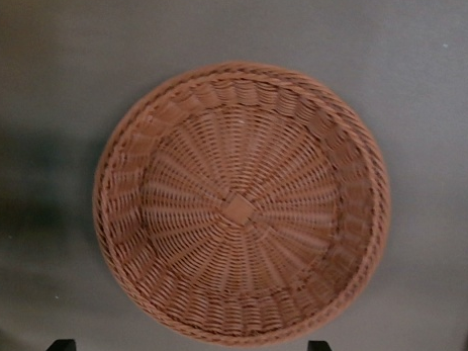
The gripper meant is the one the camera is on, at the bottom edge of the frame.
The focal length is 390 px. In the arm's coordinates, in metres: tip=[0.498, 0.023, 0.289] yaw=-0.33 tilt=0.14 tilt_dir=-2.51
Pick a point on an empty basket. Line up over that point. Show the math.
Empty basket: at (242, 202)
Spot straight below the gripper: (231, 198)
Offset right in the image ≈ 0.011 m
Offset up in the image ≈ -0.005 m
Image right, in the arm's axes = (cos(yaw), sin(yaw)) = (cos(-0.33), sin(-0.33)) = (0.946, -0.324)
Image up, in the arm's axes = (-sin(yaw), cos(yaw)) = (0.324, 0.946)
Move = offset right × image right + offset up × image up = 0.011 × (0.946, -0.324) + (-0.005) × (0.324, 0.946) = (0.009, -0.008) m
New position = tip + move = (0.498, 0.023) + (0.009, -0.008) = (0.507, 0.015) m
Length of the move = √(0.009² + (-0.008)²) = 0.012 m
Lined up before moving (within 0.02 m)? 0.012 < 0.02, so yes
